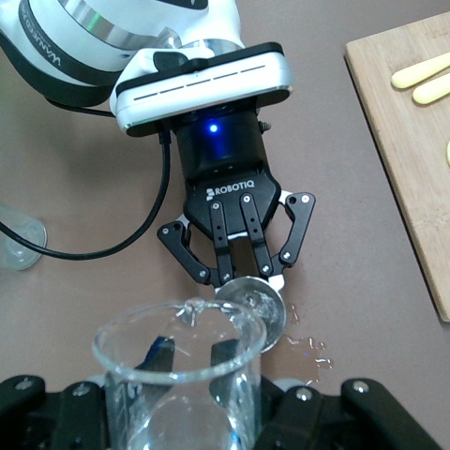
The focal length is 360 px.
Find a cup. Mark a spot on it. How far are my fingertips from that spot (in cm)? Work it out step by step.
Where the fingertips would meet: at (199, 358), depth: about 16.4 cm
Cup: at (180, 361), depth: about 14.7 cm
Forward = object depth - fingertip depth = 14.7 - 16.4 = -1.7 cm
Right of the fingertips: about -0.7 cm
Down from the fingertips: about -0.5 cm
Total distance = sqrt(forward^2 + right^2 + down^2) = sqrt((-1.7)^2 + (-0.7)^2 + (-0.5)^2) = 1.9 cm
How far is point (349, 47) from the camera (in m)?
0.429
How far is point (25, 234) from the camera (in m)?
0.429
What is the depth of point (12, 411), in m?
0.092
